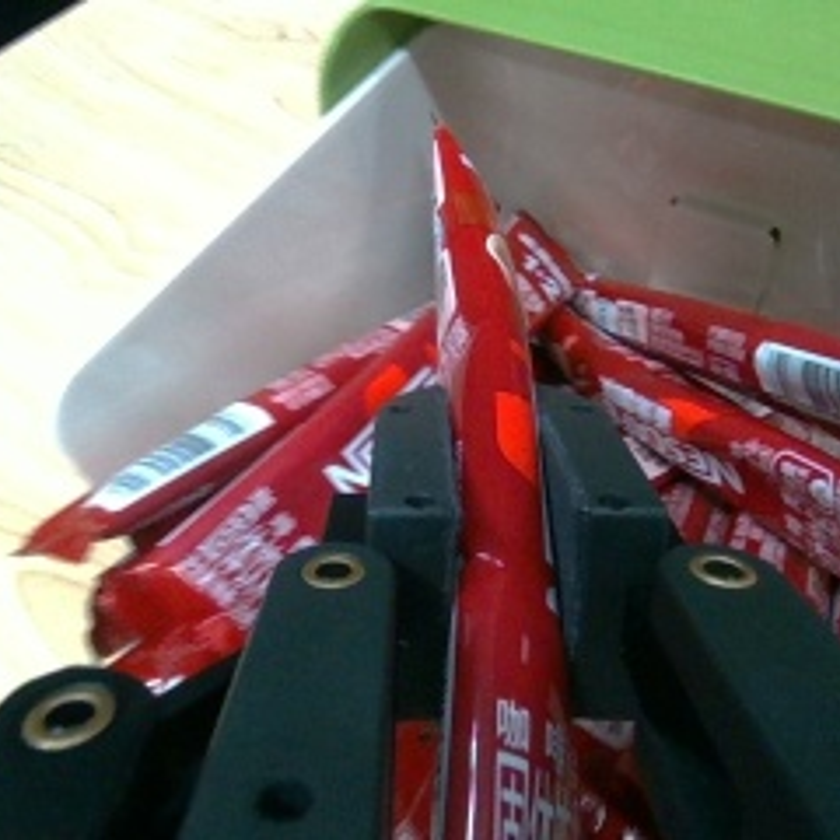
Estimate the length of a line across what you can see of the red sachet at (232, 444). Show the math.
Physical size ≈ 6.8 cm
Opposite edges: (49, 555), (370, 362)
Size in the image = √((370 - 49)² + (555 - 362)²) = 375 px
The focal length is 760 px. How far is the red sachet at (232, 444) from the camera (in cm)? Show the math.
Distance from the camera = focal length · physical size / size in the image = 760 · 6.8 / 375 = 13.8 cm
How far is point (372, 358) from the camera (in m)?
0.15
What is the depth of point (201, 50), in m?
0.40
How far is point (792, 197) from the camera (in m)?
0.16
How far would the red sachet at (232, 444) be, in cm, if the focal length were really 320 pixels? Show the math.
Distance from the camera = focal length · physical size / size in the image = 320 · 6.8 / 375 = 5.8 cm
